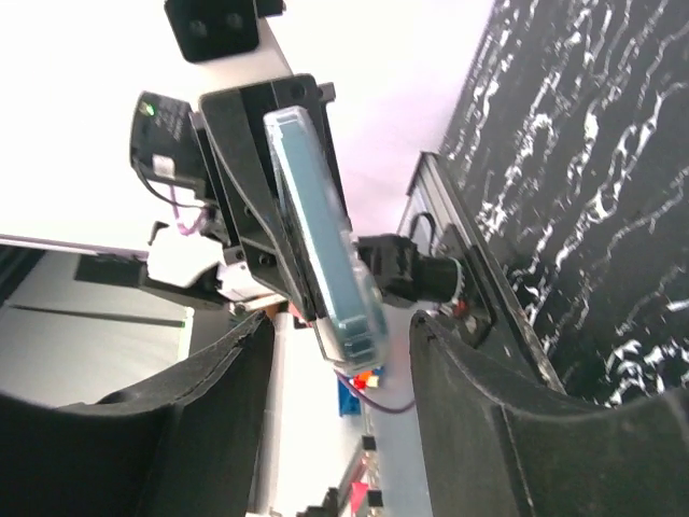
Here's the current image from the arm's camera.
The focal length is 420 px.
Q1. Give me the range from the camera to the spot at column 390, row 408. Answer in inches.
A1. 30.5 inches

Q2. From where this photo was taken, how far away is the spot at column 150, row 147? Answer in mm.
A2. 280 millimetres

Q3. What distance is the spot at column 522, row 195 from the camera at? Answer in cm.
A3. 45.8 centimetres

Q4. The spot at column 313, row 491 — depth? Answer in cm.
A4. 232.8 centimetres

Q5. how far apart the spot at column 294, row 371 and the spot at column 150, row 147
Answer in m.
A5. 2.656 metres

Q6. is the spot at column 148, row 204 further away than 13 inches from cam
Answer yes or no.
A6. yes

